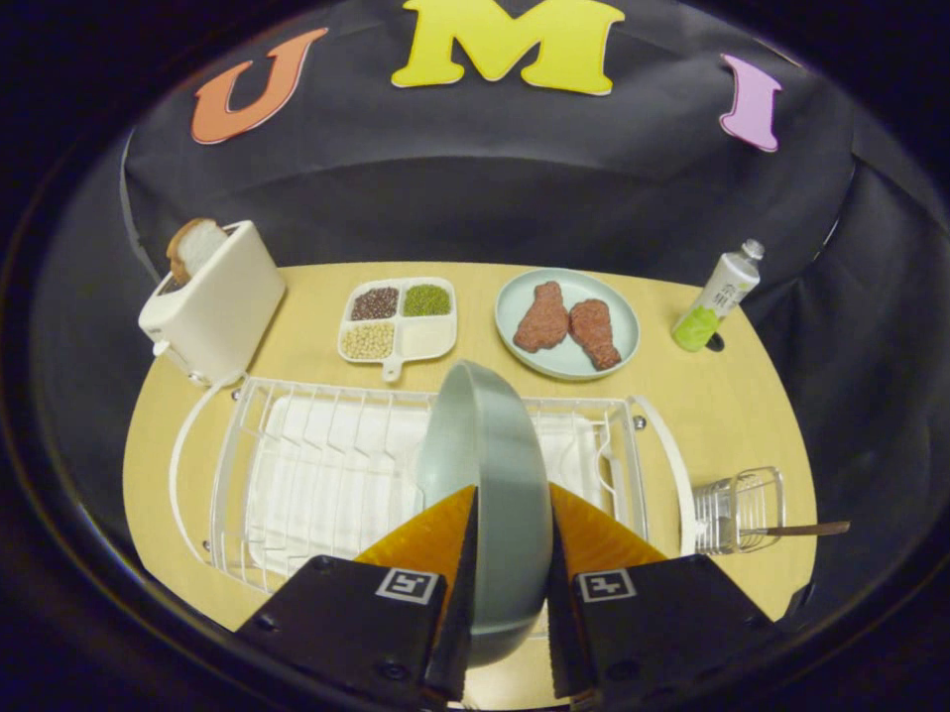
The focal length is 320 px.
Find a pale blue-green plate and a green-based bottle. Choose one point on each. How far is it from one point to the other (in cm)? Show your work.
Pale blue-green plate: pixel (564, 363), depth ≈ 41.2 cm
Green-based bottle: pixel (736, 277), depth ≈ 31.8 cm
Difference across the image ≈ 25.0 cm
Depth difference = 41.2 - 31.8 = 9.4 cm
Distance = sqrt(difference across the image^2 + depth difference^2) = sqrt(25.0^2 + 9.4^2) = 26.7 cm
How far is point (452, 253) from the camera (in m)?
0.609
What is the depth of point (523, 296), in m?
0.482
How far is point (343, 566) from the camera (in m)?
0.061
